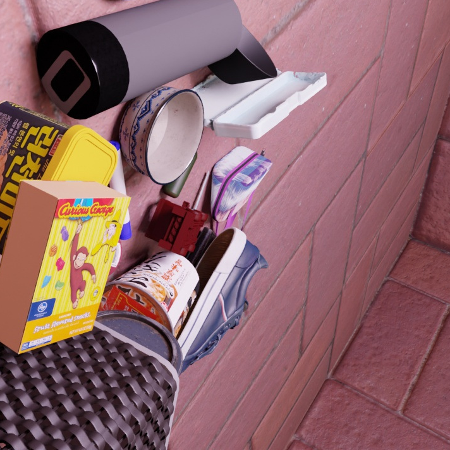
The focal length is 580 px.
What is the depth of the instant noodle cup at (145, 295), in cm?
79.8
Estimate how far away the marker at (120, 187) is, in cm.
70.9
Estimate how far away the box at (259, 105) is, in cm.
77.4
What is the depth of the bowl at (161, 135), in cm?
68.9
